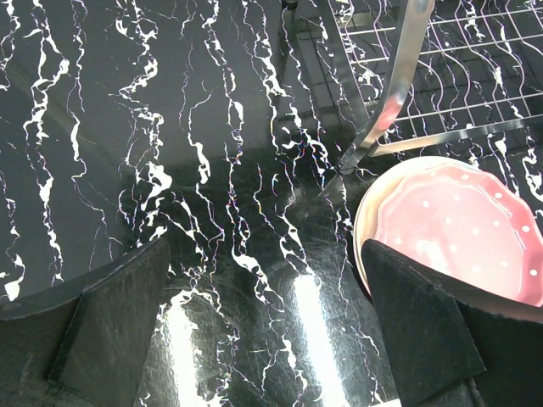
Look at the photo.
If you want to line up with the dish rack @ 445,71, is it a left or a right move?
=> right
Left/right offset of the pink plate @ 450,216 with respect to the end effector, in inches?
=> 7.9 to the right
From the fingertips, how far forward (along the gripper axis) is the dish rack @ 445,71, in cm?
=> 35.9
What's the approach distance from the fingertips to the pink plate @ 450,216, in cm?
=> 15.2
